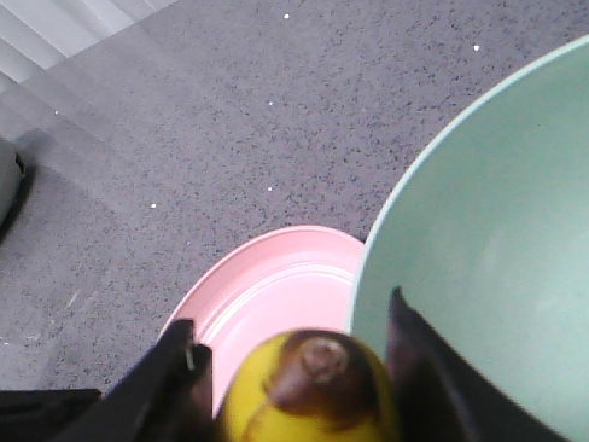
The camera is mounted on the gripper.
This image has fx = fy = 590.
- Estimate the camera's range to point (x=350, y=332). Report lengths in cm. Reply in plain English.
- The range from the camera to point (x=350, y=332) is 21.1 centimeters.
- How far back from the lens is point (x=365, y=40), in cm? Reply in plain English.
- The camera sees point (x=365, y=40) at a depth of 47.4 centimeters.
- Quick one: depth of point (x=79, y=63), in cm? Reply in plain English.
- The depth of point (x=79, y=63) is 93.6 centimeters.
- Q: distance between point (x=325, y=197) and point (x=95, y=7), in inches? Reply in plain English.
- Taking depth into account, point (x=325, y=197) and point (x=95, y=7) are 24.6 inches apart.
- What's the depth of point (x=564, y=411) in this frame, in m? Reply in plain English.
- From the lens, point (x=564, y=411) is about 0.235 meters away.
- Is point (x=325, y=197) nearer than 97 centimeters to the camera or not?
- Yes
